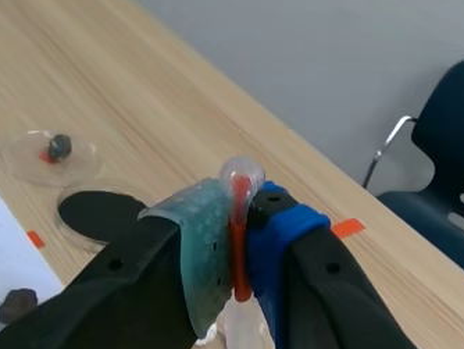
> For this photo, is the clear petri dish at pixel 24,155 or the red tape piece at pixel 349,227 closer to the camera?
the clear petri dish
